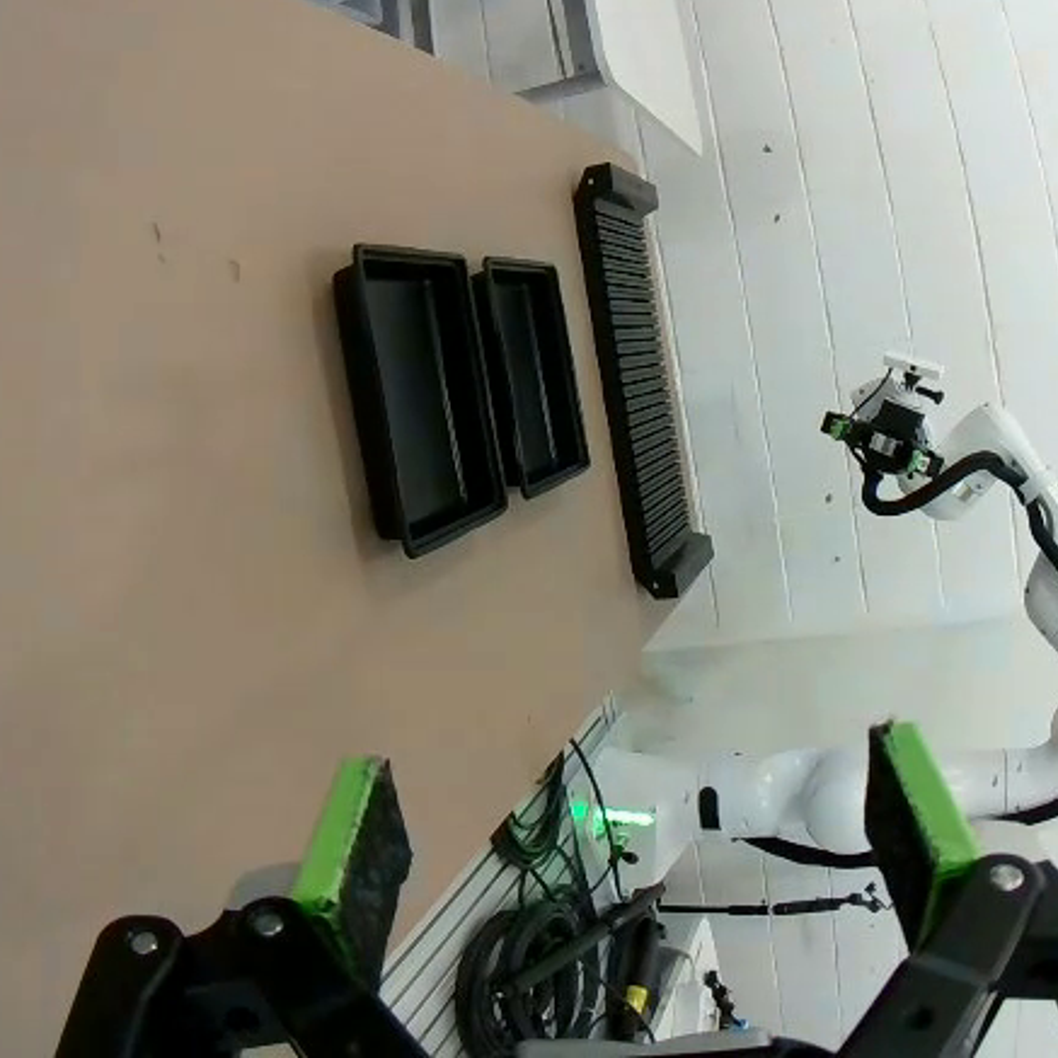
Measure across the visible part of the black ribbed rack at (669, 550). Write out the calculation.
Physical size: about 47.4 cm
Opposite edges: (609, 165), (677, 596)
Size in pixels = sqrt((677 - 609)^2 + (596 - 165)^2) = 436 px
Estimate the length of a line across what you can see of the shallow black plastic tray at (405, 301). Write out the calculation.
Physical size: about 19.0 cm
Opposite edges: (394, 249), (446, 542)
Size in pixels = sqrt((446 - 394)^2 + (542 - 249)^2) = 298 px
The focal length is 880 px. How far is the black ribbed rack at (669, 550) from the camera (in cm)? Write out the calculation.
Depth = focal length * physical size / size in pixels = 880 * 47.4 / 436 = 95.7 cm
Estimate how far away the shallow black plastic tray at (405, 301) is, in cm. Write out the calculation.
Depth = focal length * physical size / size in pixels = 880 * 19.0 / 298 = 56.1 cm
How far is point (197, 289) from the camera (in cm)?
38.8
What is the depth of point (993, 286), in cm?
192.8
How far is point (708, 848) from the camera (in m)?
2.26
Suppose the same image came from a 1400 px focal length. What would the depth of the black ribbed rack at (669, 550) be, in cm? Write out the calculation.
Depth = focal length * physical size / size in pixels = 1400 * 47.4 / 436 = 152.2 cm
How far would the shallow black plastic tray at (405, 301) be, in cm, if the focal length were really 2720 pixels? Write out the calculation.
Depth = focal length * physical size / size in pixels = 2720 * 19.0 / 298 = 173.4 cm
